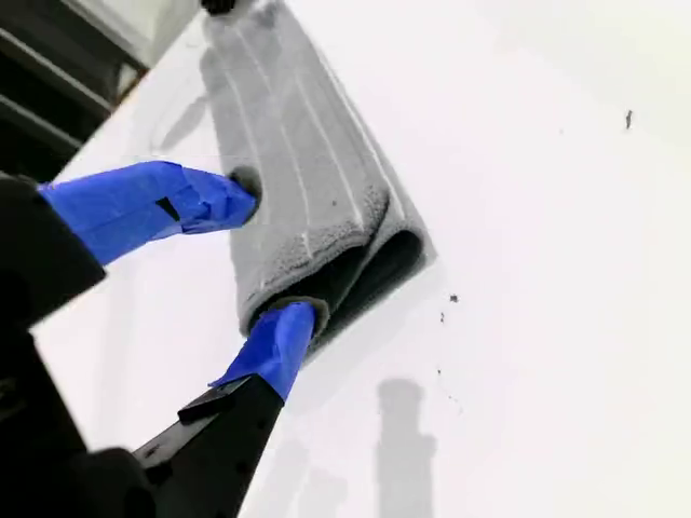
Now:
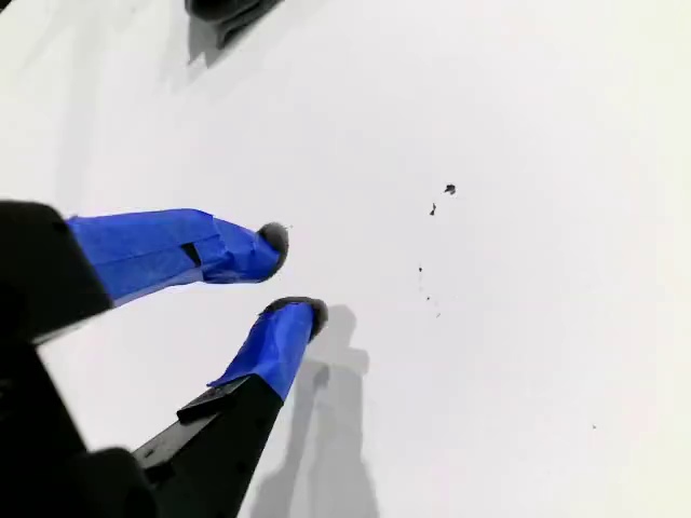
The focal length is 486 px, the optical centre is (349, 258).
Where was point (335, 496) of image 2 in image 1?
out of view
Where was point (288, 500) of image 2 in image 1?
out of view
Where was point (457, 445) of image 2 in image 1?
out of view
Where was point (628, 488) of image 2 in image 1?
out of view
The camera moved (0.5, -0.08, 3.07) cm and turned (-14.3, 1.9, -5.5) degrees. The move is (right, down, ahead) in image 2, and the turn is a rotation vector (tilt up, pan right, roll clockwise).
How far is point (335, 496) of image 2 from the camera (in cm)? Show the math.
In image 1: out of view, so can't triangulate
Estimated depth: about 14.4 cm
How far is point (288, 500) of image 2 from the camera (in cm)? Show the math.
In image 1: out of view, so can't triangulate
Estimated depth: about 15.2 cm
